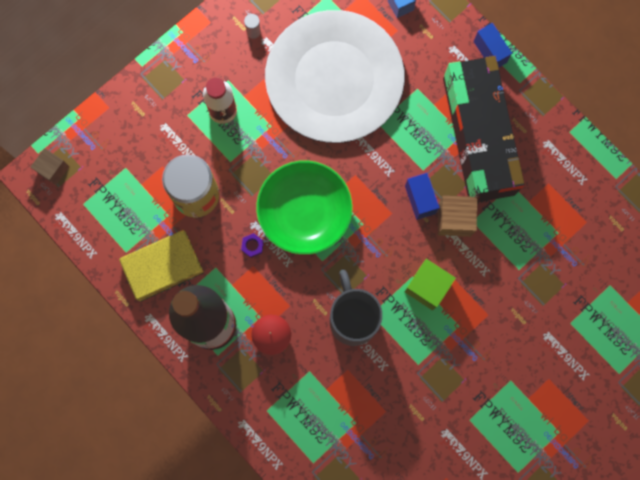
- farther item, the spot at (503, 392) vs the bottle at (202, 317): the spot at (503, 392)
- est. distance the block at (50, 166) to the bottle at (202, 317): 1.4 ft
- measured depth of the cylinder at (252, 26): 4.8 ft
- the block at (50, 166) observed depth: 4.7 ft
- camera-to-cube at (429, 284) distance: 4.5 ft
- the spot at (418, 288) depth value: 4.5 ft
